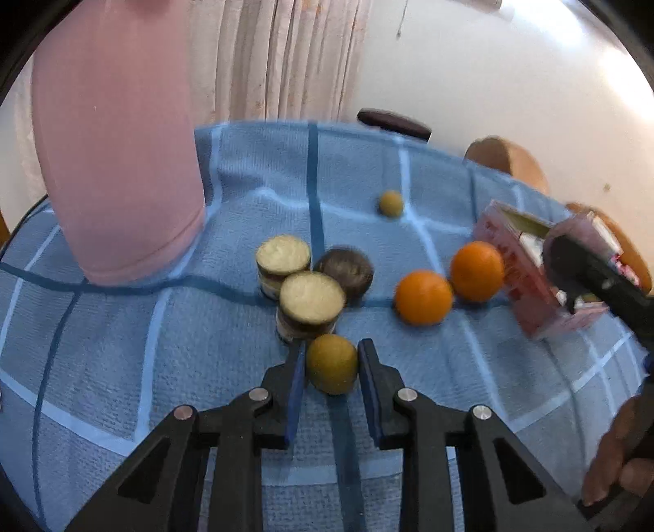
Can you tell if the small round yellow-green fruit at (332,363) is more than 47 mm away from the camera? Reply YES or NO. YES.
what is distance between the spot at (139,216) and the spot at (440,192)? 299 mm.
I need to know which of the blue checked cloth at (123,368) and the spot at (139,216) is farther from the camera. The spot at (139,216).
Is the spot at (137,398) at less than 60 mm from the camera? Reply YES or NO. NO.
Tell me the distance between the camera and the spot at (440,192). 265 mm.
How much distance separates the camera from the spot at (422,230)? 233 mm.
